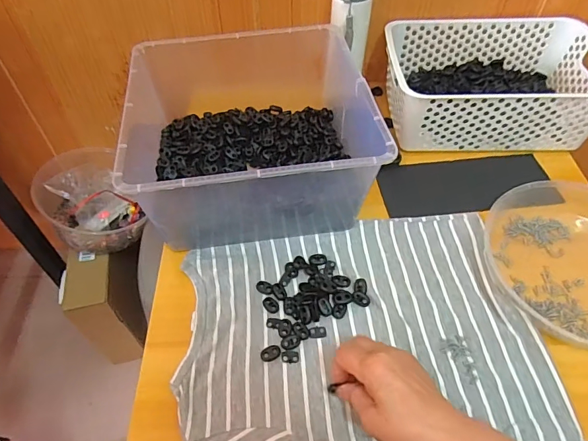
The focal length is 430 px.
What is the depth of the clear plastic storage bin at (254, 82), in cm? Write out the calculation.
Edge pixels: (116, 150), (398, 150)
Real size ≈ 39.3 cm
Size in pixels = 398 - 116 = 282 px
Distance = focal length · real size / size in pixels = 430 · 39.3 / 282 = 59.9 cm
